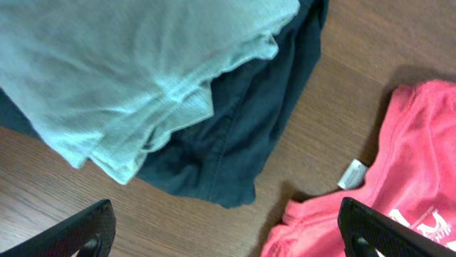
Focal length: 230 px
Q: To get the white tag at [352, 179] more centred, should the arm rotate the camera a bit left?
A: No
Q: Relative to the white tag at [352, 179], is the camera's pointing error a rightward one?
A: No
